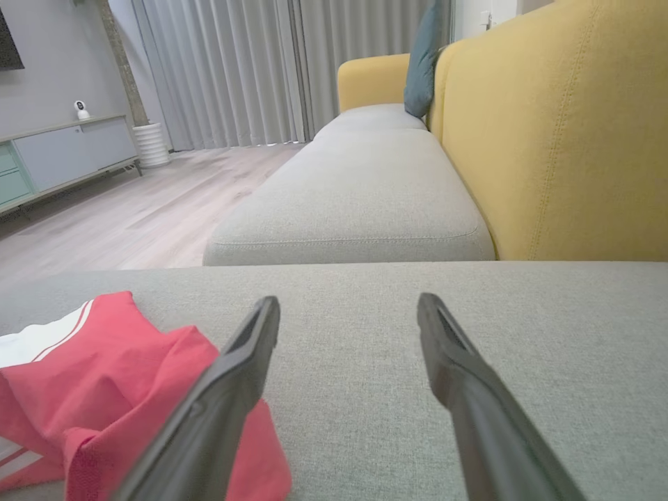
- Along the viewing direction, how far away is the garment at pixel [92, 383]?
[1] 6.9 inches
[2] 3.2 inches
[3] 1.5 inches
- [1]
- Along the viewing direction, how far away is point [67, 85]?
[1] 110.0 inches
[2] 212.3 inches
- [1]
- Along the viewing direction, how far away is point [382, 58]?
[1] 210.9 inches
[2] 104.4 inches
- [2]
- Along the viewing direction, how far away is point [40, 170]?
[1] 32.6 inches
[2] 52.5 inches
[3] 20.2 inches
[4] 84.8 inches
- [4]
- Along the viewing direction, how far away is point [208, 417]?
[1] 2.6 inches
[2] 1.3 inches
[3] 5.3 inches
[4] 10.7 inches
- [1]
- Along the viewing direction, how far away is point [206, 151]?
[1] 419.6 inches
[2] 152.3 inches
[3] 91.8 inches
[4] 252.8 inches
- [2]
